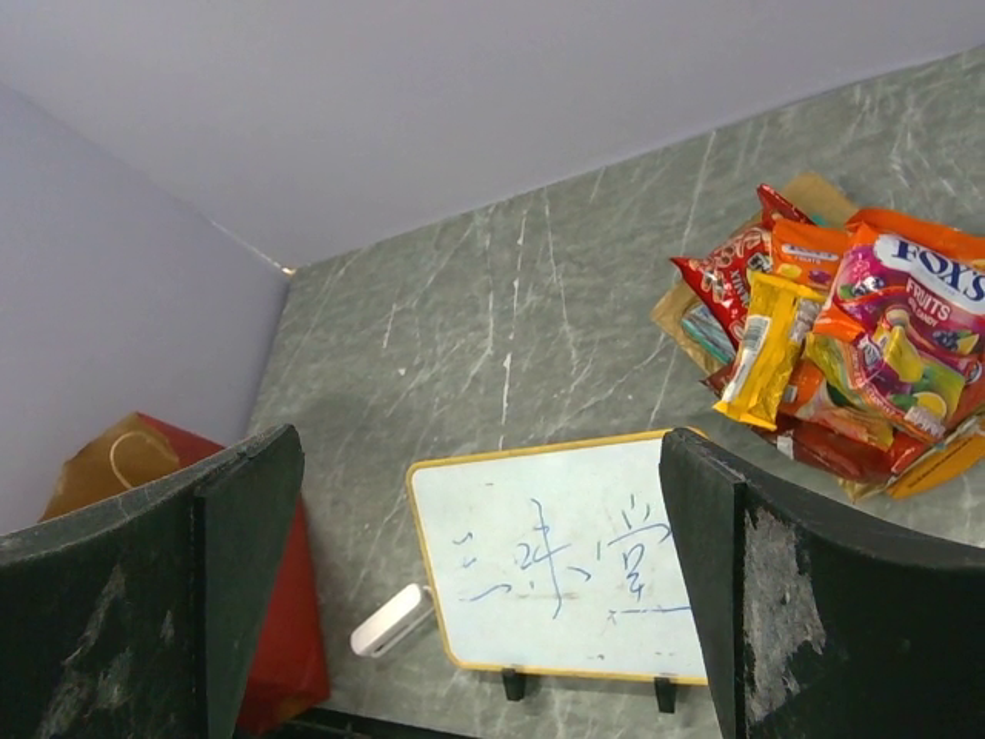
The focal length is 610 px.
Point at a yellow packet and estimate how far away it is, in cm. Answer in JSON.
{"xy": [785, 307], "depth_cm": 48.6}
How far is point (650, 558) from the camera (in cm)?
49.7
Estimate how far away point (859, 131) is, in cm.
66.1
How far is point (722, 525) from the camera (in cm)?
10.7
